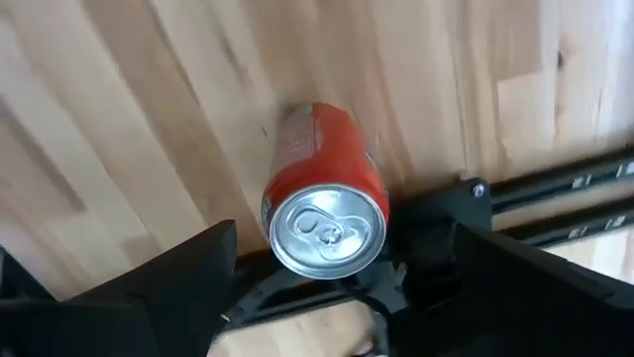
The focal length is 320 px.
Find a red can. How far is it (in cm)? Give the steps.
Location: (325, 202)
Opposite edges: (268, 183), (389, 201)
Size in the image = sqrt((389 - 268)**2 + (201 - 183)**2) = 122 px
Real size ~ 5.8 cm
Distance from the camera = focal length * real size / size in the image = 320 * 5.8 / 122 = 15.2 cm
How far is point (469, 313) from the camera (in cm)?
16.8
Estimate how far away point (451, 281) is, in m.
0.215
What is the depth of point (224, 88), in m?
0.235
